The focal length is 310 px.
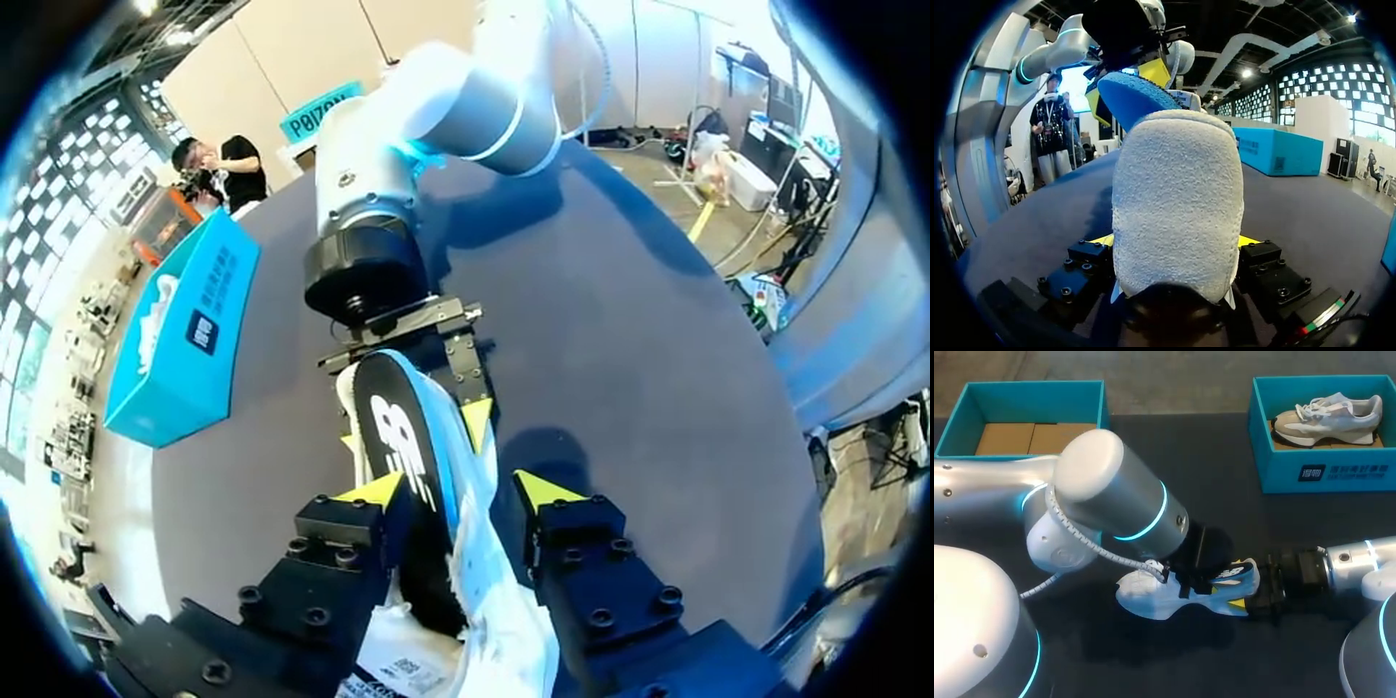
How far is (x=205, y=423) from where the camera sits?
326 mm

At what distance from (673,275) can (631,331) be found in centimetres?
9.6

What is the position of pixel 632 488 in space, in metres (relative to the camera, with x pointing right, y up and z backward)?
(0.133, -0.103, -0.196)

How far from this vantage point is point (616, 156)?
61.32 inches

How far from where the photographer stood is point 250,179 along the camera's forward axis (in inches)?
49.73

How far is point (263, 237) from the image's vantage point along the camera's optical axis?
531 millimetres

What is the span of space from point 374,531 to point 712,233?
186.3 centimetres

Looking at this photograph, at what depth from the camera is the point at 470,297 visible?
312 millimetres

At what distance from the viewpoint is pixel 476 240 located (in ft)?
1.142

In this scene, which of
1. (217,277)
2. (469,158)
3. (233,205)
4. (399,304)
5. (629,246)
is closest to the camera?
(399,304)

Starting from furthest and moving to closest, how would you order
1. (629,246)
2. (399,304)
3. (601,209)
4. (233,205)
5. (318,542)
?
1. (233,205)
2. (601,209)
3. (629,246)
4. (399,304)
5. (318,542)

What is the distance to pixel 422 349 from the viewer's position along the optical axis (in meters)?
0.286

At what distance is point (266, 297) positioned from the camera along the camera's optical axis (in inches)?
16.47

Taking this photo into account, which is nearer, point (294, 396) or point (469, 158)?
point (469, 158)

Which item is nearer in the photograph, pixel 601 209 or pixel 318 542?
pixel 318 542

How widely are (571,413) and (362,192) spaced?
0.243m

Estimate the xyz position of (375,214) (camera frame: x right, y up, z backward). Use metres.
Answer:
(-0.066, 0.108, -0.210)

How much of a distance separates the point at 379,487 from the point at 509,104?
11.23 inches

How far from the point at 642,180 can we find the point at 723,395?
1.835 m

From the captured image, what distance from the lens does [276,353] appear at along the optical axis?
35.2 cm

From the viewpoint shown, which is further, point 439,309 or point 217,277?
point 217,277

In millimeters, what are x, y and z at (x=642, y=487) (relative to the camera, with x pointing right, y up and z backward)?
(141, -103, -194)

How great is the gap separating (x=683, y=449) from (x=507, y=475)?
15.1cm
